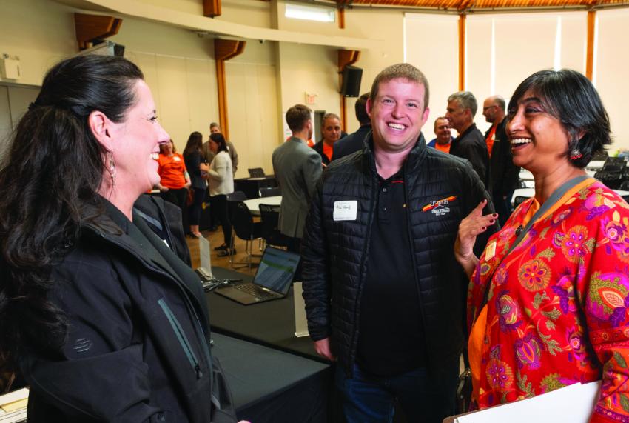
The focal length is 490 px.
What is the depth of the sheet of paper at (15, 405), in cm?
153.7
